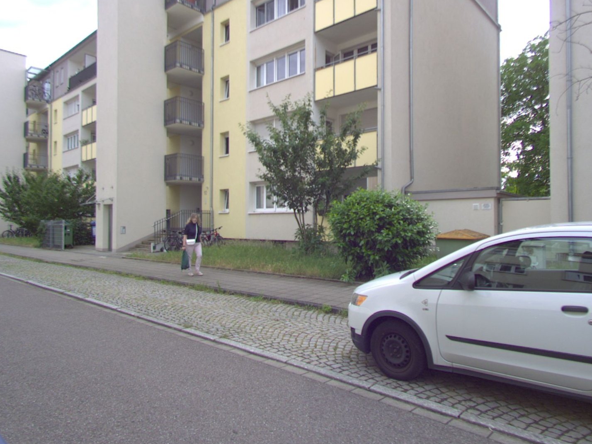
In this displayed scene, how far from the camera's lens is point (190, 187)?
23.5 metres

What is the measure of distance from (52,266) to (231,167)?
334 inches

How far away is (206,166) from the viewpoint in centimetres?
2140

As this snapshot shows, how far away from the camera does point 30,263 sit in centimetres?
1711

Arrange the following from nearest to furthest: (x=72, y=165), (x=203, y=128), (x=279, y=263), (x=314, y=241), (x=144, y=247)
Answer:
(x=279, y=263), (x=314, y=241), (x=144, y=247), (x=203, y=128), (x=72, y=165)

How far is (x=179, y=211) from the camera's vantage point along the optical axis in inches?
912

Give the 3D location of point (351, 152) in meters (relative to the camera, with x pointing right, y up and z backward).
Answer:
(1.68, 2.04, -12.38)

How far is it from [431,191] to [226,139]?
1137cm

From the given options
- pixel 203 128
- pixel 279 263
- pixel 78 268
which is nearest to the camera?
pixel 279 263

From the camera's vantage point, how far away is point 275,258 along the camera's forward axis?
44.2 feet

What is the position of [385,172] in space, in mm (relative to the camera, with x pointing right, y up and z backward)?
(3104, 1656, -14233)

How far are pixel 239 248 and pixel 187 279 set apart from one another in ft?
18.3

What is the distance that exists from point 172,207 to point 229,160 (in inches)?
223

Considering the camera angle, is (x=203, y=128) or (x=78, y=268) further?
(x=203, y=128)

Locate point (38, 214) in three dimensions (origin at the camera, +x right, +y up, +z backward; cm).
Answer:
(-1677, 46, -2706)

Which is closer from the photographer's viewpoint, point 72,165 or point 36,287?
point 36,287

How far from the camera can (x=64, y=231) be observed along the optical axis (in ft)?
71.2

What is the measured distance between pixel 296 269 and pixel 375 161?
5796mm

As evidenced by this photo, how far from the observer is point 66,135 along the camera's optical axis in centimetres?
3485

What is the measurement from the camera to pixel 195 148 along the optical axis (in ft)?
78.3

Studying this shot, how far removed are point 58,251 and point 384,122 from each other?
59.7 ft

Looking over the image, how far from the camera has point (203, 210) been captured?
24295mm

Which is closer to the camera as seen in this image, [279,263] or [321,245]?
[279,263]
